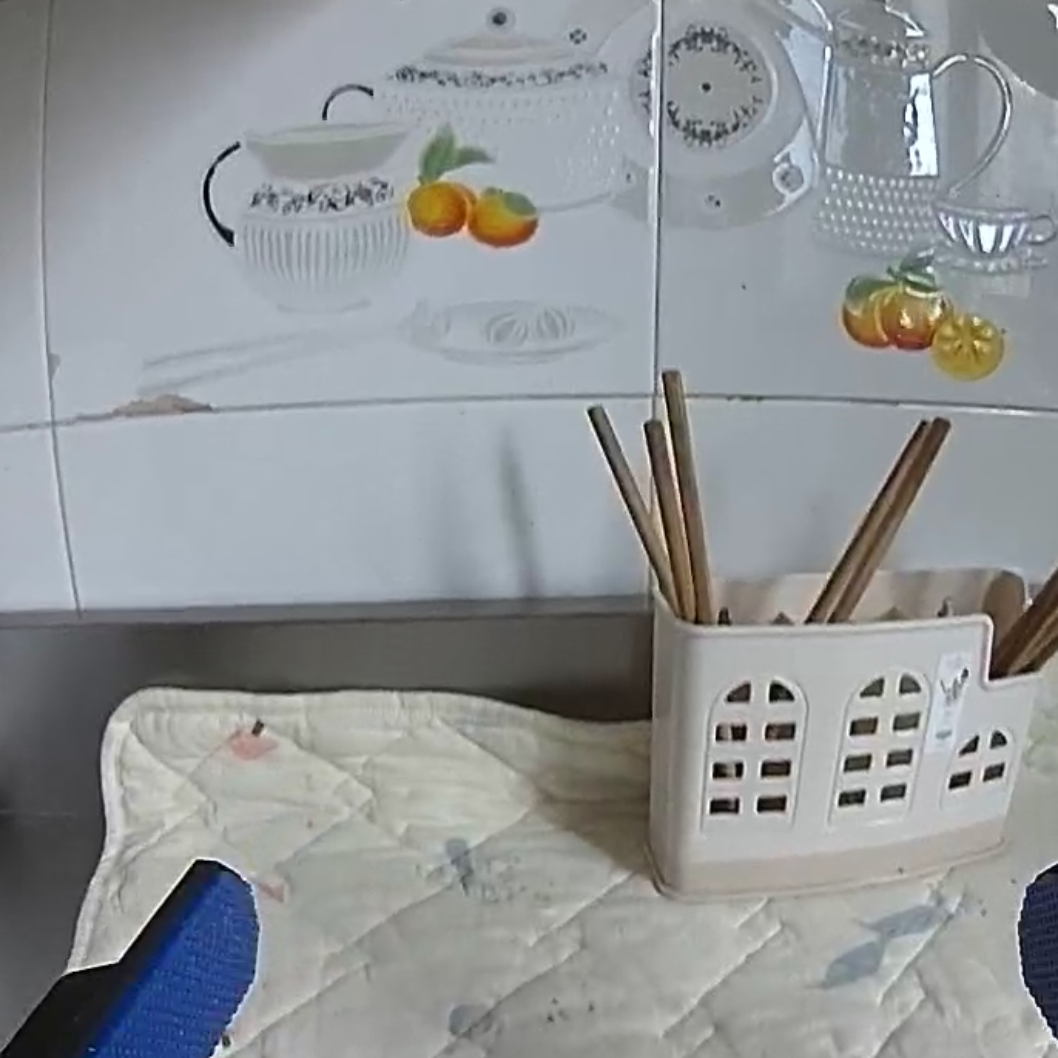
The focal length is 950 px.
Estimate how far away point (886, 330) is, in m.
0.488
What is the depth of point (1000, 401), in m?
0.511
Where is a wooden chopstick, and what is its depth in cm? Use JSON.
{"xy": [676, 397], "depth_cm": 36.2}
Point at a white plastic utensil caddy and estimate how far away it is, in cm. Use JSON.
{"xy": [856, 753], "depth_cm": 42.8}
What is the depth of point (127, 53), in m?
0.380
